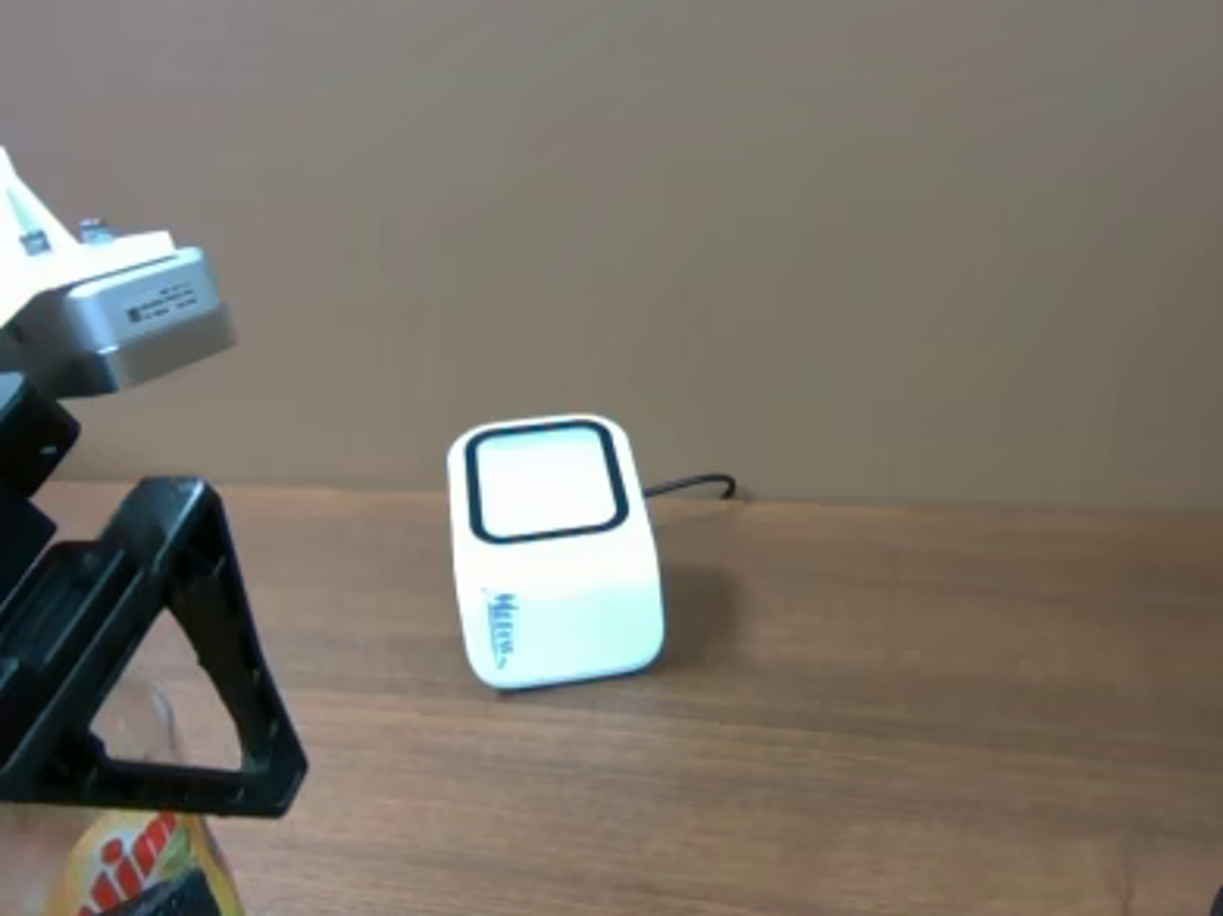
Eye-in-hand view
Operator: Which is nearer in depth, the bottle or the scanner? Reply in plain English.
Robot: The bottle is closer.
Operator: need width of the scanner
Reply in plain English.
Robot: I'd put it at 88 mm.
